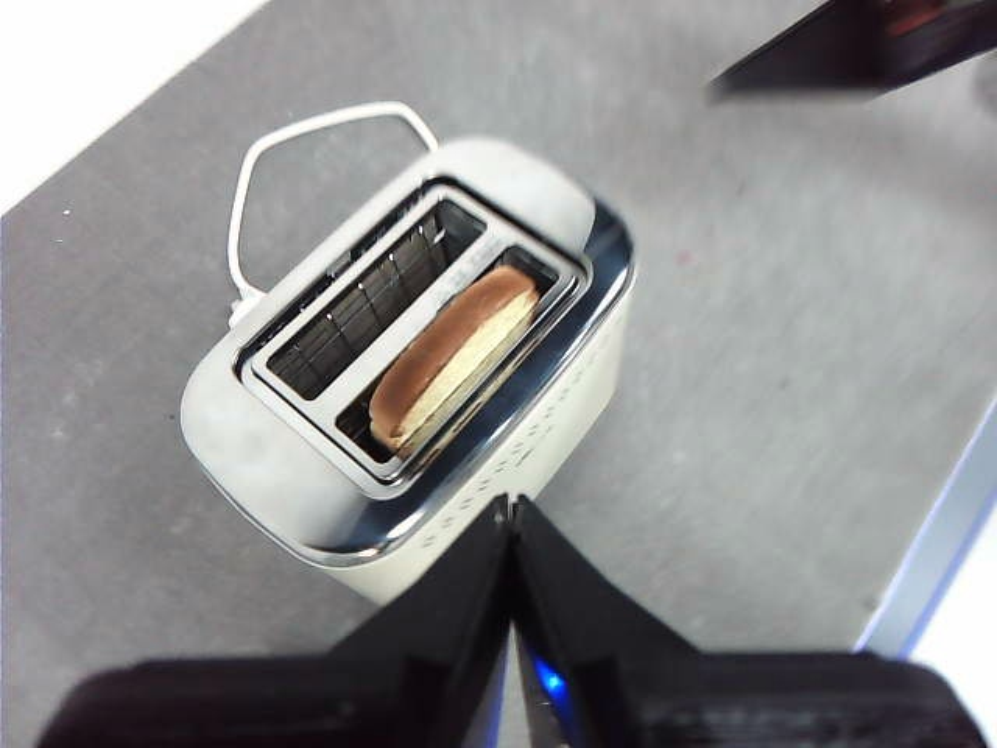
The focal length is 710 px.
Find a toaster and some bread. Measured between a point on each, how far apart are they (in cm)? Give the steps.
Toaster: pixel (274, 421), depth ≈ 35.3 cm
Bread: pixel (489, 315), depth ≈ 36.0 cm
Gap in the image plane ≈ 12.0 cm
Depth gap = 36.0 − 35.3 = 0.7 cm
Total distance = √(gap in the image plane² + depth gap²) = √(12.0² + 0.7²) = 12.0 cm
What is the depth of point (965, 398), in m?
0.530
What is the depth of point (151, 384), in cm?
58.9
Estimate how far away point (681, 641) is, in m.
0.083
